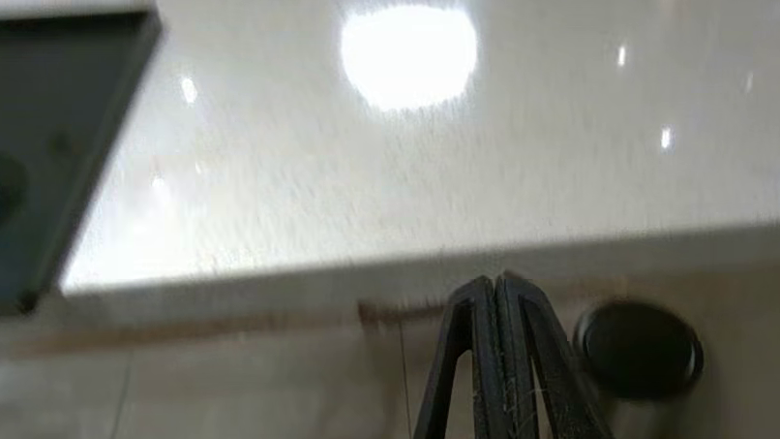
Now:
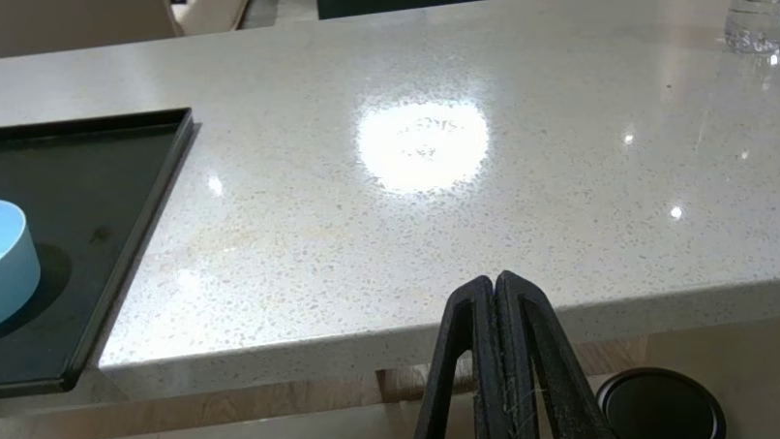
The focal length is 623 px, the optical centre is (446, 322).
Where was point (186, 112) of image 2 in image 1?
[149, 11]
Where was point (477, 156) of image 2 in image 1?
[468, 71]
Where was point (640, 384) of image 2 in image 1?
[620, 315]
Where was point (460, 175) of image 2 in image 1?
[450, 92]
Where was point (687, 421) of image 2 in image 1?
[665, 352]
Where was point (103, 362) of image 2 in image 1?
[64, 285]
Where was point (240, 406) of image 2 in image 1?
[216, 323]
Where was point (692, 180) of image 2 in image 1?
[695, 107]
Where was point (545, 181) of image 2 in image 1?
[541, 103]
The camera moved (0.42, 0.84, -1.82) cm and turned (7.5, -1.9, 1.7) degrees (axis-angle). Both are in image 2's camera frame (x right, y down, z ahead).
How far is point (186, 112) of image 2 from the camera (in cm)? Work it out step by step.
In image 1: (149, 11)
Lens distortion: small
Without the rotation = (149, 11) rotated by (-7.5, 1.9, -1.7) degrees = (181, 119)
Shift in y = 119 - 112 = 7 px, too small to triangulate
Estimated depth ~ 60.7 cm
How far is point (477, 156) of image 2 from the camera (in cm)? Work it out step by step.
In image 1: (468, 71)
Lens distortion: small
Without the rotation = (468, 71) rotated by (-7.5, 1.9, -1.7) degrees = (481, 160)
Shift in x = 481 - 477 = 4 px, too small to triangulate
Estimated depth ~ 54.3 cm
